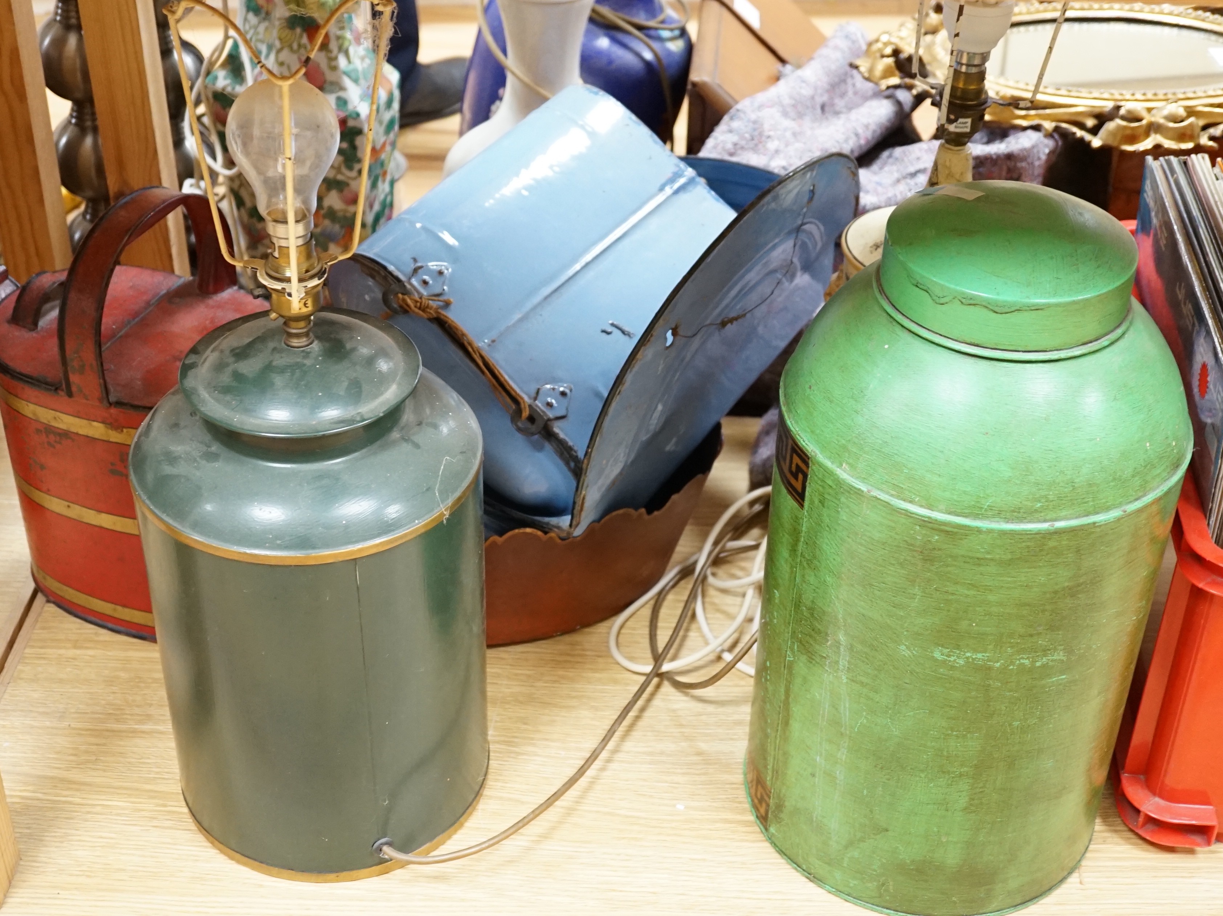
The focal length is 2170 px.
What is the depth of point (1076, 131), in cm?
205.2
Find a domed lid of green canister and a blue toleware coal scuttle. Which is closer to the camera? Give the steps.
Domed lid of green canister: pixel (1009, 267), depth ≈ 134.8 cm
Blue toleware coal scuttle: pixel (598, 298), depth ≈ 166.8 cm
Depths: 134.8 < 166.8
Closer: domed lid of green canister
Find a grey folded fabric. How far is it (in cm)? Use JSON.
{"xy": [857, 127], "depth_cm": 208.8}
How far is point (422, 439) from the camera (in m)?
1.43
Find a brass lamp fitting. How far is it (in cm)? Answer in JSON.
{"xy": [284, 279], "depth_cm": 139.2}
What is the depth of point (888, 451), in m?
1.36
